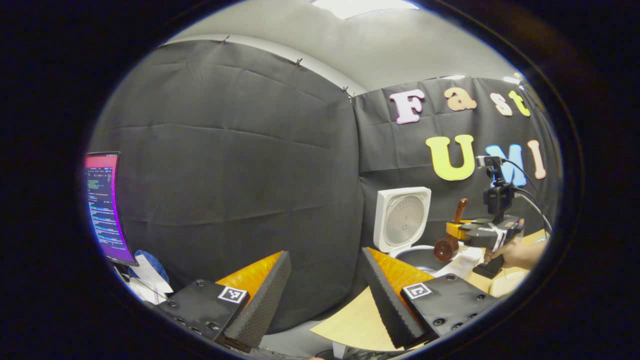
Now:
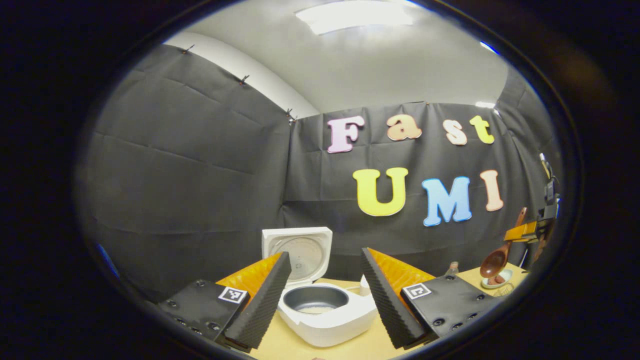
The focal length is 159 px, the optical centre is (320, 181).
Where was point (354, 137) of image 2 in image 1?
[418, 108]
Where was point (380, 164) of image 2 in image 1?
[448, 132]
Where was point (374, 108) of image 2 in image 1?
[428, 82]
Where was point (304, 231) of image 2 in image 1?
[411, 190]
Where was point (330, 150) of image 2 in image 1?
[399, 121]
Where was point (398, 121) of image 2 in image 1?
[453, 93]
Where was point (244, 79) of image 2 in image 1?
[298, 62]
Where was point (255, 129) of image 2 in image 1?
[323, 106]
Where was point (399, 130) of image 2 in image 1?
[457, 101]
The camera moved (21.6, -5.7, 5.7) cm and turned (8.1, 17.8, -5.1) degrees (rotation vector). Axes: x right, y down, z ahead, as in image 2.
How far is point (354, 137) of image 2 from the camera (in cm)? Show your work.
Same point in image 1: (418, 108)
Lens distortion: too large to triangulate
Estimated depth ≈ 118.1 cm
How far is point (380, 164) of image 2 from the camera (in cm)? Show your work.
Same point in image 1: (448, 132)
Lens distortion: too large to triangulate
Estimated depth ≈ 103.9 cm
